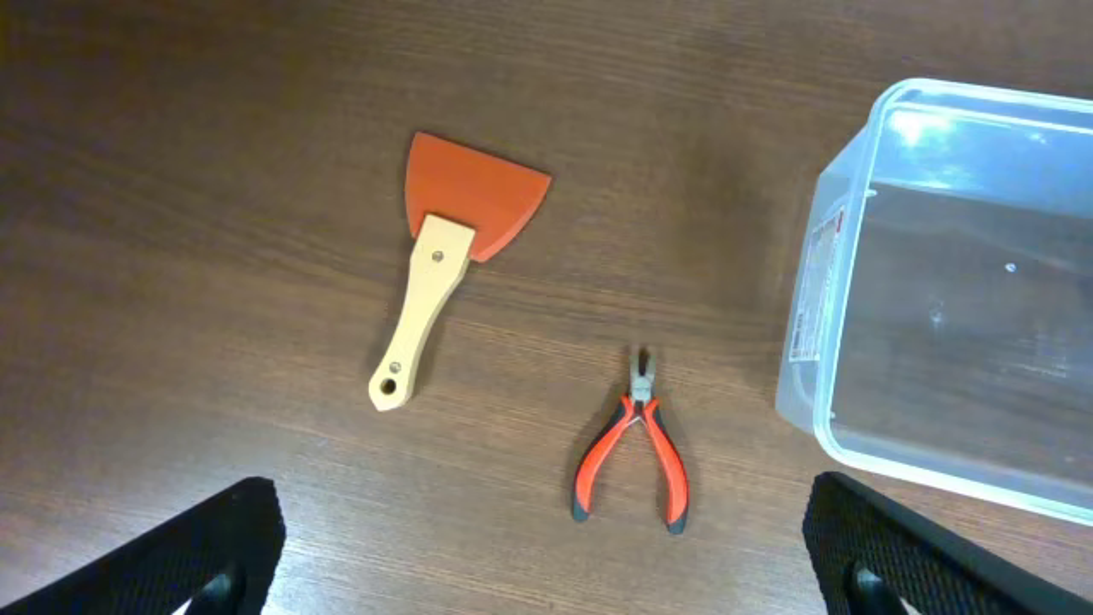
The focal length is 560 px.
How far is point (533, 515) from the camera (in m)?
0.353
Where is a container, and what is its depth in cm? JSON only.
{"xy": [935, 378], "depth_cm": 33.9}
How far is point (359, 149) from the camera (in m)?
0.387
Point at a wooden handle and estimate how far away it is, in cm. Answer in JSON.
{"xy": [441, 248], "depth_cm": 35.8}
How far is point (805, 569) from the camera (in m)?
0.335
